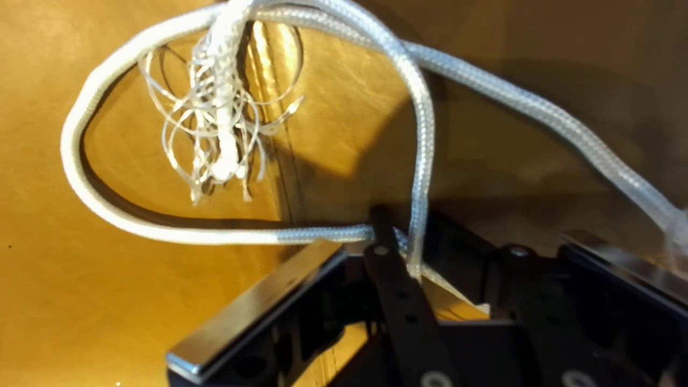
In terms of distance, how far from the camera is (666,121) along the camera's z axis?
14.0 cm

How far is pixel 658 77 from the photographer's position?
13.4cm

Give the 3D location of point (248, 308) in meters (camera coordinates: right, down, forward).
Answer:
(-0.023, 0.028, 0.097)

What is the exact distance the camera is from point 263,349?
90 millimetres

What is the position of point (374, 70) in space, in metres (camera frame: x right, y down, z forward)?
(0.012, -0.045, 0.143)

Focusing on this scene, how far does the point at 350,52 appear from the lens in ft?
0.463

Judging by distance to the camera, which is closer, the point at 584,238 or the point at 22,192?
the point at 584,238

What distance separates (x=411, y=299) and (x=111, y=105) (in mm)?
136

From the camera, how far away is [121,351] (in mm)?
212

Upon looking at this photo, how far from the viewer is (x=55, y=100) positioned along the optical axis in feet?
0.506

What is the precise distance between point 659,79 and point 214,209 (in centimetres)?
17.4

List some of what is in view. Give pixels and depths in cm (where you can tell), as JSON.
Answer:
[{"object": "golden-brown seat", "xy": [134, 301], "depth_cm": 19.7}, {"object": "white braided rope", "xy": [423, 123]}]

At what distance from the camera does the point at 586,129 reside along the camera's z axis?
0.459 ft

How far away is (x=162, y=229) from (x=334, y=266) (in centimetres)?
9.5

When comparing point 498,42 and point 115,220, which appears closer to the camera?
point 498,42

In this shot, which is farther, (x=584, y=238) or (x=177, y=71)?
(x=177, y=71)

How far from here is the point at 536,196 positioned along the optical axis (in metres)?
0.162

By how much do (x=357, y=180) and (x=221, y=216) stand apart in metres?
0.062
